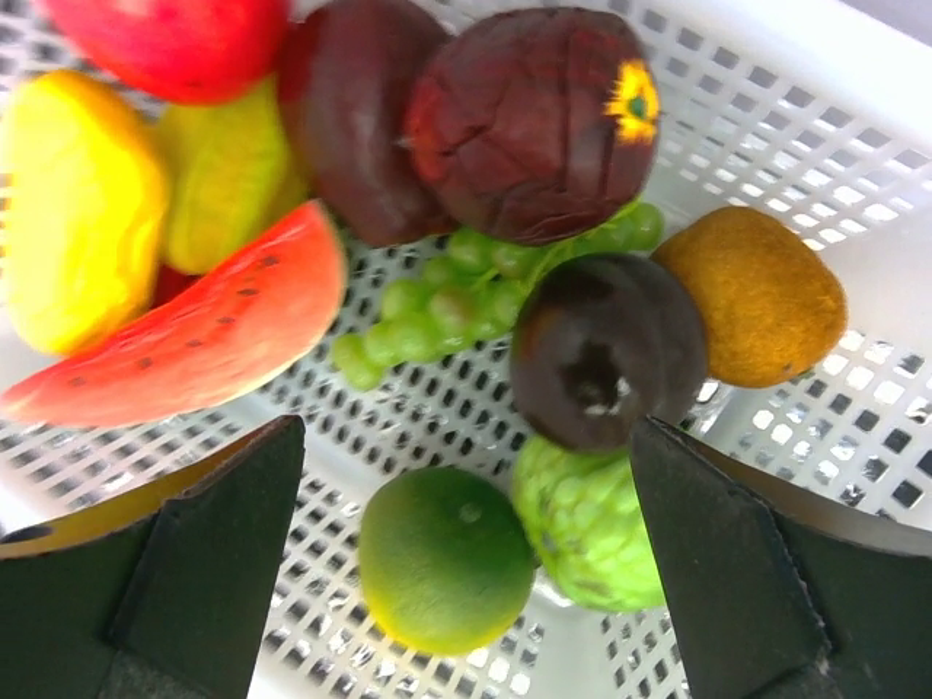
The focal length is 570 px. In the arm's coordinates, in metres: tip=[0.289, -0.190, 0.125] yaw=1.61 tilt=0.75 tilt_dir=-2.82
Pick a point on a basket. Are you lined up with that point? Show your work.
Basket: at (794, 120)
Going straight down, the gripper lands at: (499, 393)
Offset right in the picture ≈ 0.081 m
Offset up in the picture ≈ 0.080 m
Picture right, in the arm's axes = (cos(yaw), sin(yaw)) = (cos(1.61), sin(1.61)) = (-0.039, 0.999)
Picture up, in the arm's axes = (-sin(yaw), cos(yaw)) = (-0.999, -0.039)
Move = offset right * picture right + offset up * picture up = 0.081 * (-0.039, 0.999) + 0.080 * (-0.999, -0.039) = (-0.083, 0.078) m
Target = tip + move = (0.289, -0.190) + (-0.083, 0.078) = (0.206, -0.112) m
Length of the move = sqrt((-0.083)^2 + 0.078^2) = 0.114 m
Lined up (within 0.02 m)? 0.114 >= 0.02, so no
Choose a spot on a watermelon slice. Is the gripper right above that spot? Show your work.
Watermelon slice: at (248, 321)
Going straight down, the gripper lands at: (499, 393)
Offset right in the picture ≈ -0.109 m
Offset up in the picture ≈ 0.020 m
Picture right, in the arm's axes = (cos(yaw), sin(yaw)) = (cos(1.61), sin(1.61)) = (-0.039, 0.999)
Picture up, in the arm's axes = (-sin(yaw), cos(yaw)) = (-0.999, -0.039)
Move = offset right * picture right + offset up * picture up = -0.109 * (-0.039, 0.999) + 0.020 * (-0.999, -0.039) = (-0.016, -0.110) m
Target = tip + move = (0.289, -0.190) + (-0.016, -0.110) = (0.273, -0.300) m
Length of the move = sqrt((-0.016)^2 + (-0.110)^2) = 0.111 m
Lined up (within 0.02 m)? 0.111 >= 0.02, so no
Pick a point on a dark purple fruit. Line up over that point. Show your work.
Dark purple fruit: at (609, 331)
Going straight down, the gripper lands at: (499, 393)
Offset right in the picture ≈ 0.035 m
Offset up in the picture ≈ 0.024 m
Picture right, in the arm's axes = (cos(yaw), sin(yaw)) = (cos(1.61), sin(1.61)) = (-0.039, 0.999)
Picture up, in the arm's axes = (-sin(yaw), cos(yaw)) = (-0.999, -0.039)
Move = offset right * picture right + offset up * picture up = 0.035 * (-0.039, 0.999) + 0.024 * (-0.999, -0.039) = (-0.025, 0.034) m
Target = tip + move = (0.289, -0.190) + (-0.025, 0.034) = (0.264, -0.156) m
Length of the move = sqrt((-0.025)^2 + 0.034^2) = 0.042 m
Lined up before moving (within 0.02 m)? 0.042 >= 0.02, so no
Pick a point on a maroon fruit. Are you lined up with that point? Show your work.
Maroon fruit: at (535, 109)
Going straight down, the gripper lands at: (499, 393)
Offset right in the picture ≈ 0.017 m
Offset up in the picture ≈ 0.078 m
Picture right, in the arm's axes = (cos(yaw), sin(yaw)) = (cos(1.61), sin(1.61)) = (-0.039, 0.999)
Picture up, in the arm's axes = (-sin(yaw), cos(yaw)) = (-0.999, -0.039)
Move = offset right * picture right + offset up * picture up = 0.017 * (-0.039, 0.999) + 0.078 * (-0.999, -0.039) = (-0.079, 0.014) m
Target = tip + move = (0.289, -0.190) + (-0.079, 0.014) = (0.210, -0.176) m
Length of the move = sqrt((-0.079)^2 + 0.014^2) = 0.080 m
Lined up (within 0.02 m)? 0.080 >= 0.02, so no
